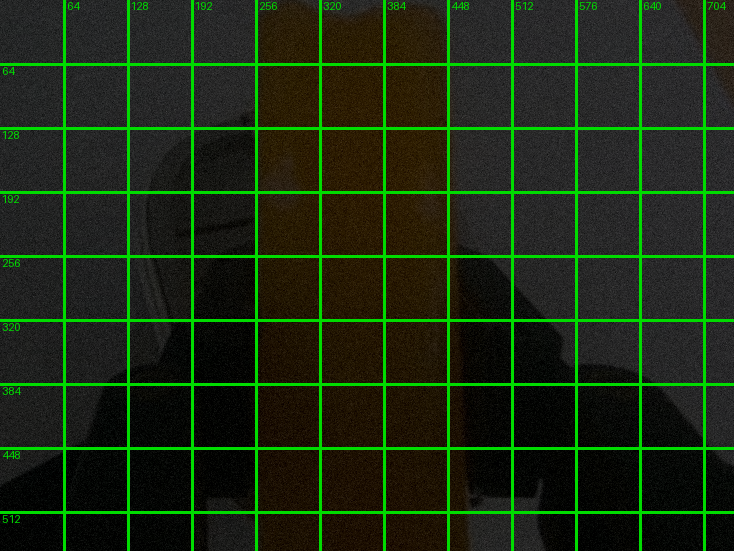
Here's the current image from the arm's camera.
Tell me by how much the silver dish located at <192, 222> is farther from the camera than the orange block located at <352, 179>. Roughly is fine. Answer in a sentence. The silver dish located at <192, 222> is farther by 0.08m.
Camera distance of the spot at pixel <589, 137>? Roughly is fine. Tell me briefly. Estimated at 0.25m.
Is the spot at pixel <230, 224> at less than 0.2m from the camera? Yes.
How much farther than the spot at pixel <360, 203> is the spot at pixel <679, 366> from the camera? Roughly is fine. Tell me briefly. by 0.16m
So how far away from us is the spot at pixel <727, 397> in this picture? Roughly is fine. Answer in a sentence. Its depth is about 0.24m.
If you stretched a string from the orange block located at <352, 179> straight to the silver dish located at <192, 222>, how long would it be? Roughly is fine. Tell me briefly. About 0.10m, straight-line.
